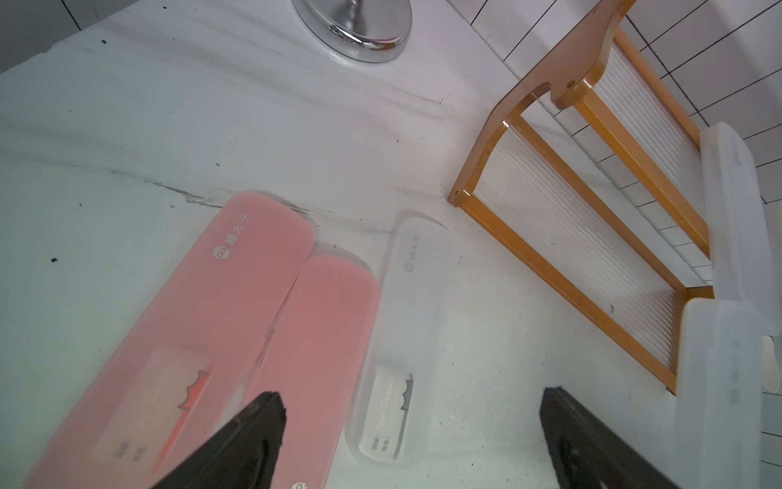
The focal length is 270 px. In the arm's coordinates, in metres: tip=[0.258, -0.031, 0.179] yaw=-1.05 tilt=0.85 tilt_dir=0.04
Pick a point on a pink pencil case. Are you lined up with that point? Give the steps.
Pink pencil case: at (148, 411)
Spot straight below the gripper: (316, 356)
Gap right in the image: about -0.103 m
Gap up in the image: about -0.025 m
Image right, in the arm's axes = (cos(yaw), sin(yaw)) = (cos(-1.05), sin(-1.05)) = (0.498, -0.867)
Image up, in the arm's axes = (-sin(yaw), cos(yaw)) = (0.867, 0.498)
Move = gap right * image right + gap up * image up = -0.103 * (0.498, -0.867) + (-0.025) * (0.867, 0.498) = (-0.073, 0.077) m
New position = tip + move = (0.258, -0.031) + (-0.073, 0.077) = (0.185, 0.046) m
Distance to move = sqrt((-0.073)^2 + 0.077^2) = 0.106 m
Lined up (within 0.02 m)? 0.106 >= 0.02, so no
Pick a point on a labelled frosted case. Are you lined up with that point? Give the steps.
Labelled frosted case: at (387, 426)
Spot straight below the gripper: (316, 356)
Gap right in the image: about 0.068 m
Gap up in the image: about -0.060 m
Image right, in the arm's axes = (cos(yaw), sin(yaw)) = (cos(-1.05), sin(-1.05)) = (0.498, -0.867)
Image up, in the arm's axes = (-sin(yaw), cos(yaw)) = (0.867, 0.498)
Move = gap right * image right + gap up * image up = 0.068 * (0.498, -0.867) + (-0.060) * (0.867, 0.498) = (-0.018, -0.089) m
New position = tip + move = (0.258, -0.031) + (-0.018, -0.089) = (0.240, -0.120) m
Distance to move = sqrt((-0.018)^2 + (-0.089)^2) = 0.091 m
Lined up (within 0.02 m)? 0.091 >= 0.02, so no
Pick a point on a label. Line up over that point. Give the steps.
Label: at (137, 440)
Spot straight below the gripper: (316, 356)
Gap right in the image: about -0.106 m
Gap up in the image: about -0.040 m
Image right, in the arm's axes = (cos(yaw), sin(yaw)) = (cos(-1.05), sin(-1.05)) = (0.498, -0.867)
Image up, in the arm's axes = (-sin(yaw), cos(yaw)) = (0.867, 0.498)
Move = gap right * image right + gap up * image up = -0.106 * (0.498, -0.867) + (-0.040) * (0.867, 0.498) = (-0.087, 0.072) m
New position = tip + move = (0.258, -0.031) + (-0.087, 0.072) = (0.171, 0.041) m
Distance to move = sqrt((-0.087)^2 + 0.072^2) = 0.113 m
Lined up before moving (within 0.02 m)? 0.113 >= 0.02, so no
